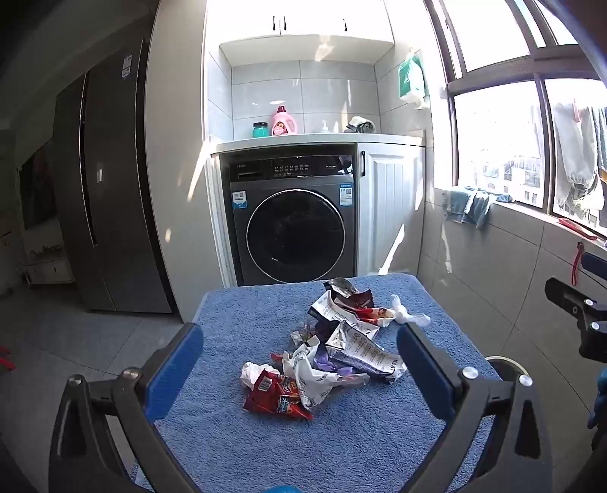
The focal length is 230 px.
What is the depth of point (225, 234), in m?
1.139
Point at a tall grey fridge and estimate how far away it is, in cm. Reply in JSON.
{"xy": [110, 259], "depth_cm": 109.9}
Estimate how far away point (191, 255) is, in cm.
107.5
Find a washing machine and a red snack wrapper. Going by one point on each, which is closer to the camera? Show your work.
Washing machine: at (294, 211), depth ≈ 108.6 cm
Red snack wrapper: at (275, 394), depth ≈ 27.5 cm
Depths: 27.5 < 108.6
Closer: red snack wrapper
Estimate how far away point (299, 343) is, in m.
0.393
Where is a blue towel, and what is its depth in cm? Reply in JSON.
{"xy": [464, 204], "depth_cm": 80.8}
